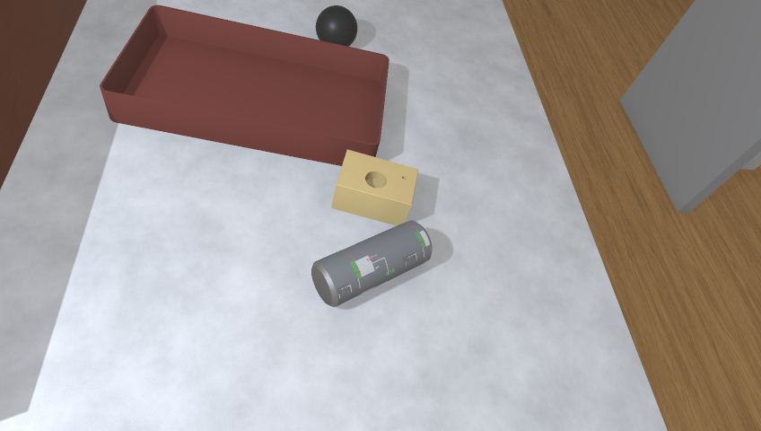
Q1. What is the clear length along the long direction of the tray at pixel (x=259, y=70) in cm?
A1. 34.3 cm

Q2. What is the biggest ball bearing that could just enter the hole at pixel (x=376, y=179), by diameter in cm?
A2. 2.7 cm

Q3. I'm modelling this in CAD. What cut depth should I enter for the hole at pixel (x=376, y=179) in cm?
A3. 1.4 cm

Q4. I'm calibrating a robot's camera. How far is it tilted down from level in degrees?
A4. 52°

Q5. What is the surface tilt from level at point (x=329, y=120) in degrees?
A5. 0°

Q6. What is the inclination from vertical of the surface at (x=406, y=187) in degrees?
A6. 90°

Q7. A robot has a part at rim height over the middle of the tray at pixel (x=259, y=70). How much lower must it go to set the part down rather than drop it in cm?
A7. 4.8 cm

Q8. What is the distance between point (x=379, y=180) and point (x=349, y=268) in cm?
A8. 14.6 cm

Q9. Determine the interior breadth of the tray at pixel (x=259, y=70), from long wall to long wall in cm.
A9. 18.7 cm

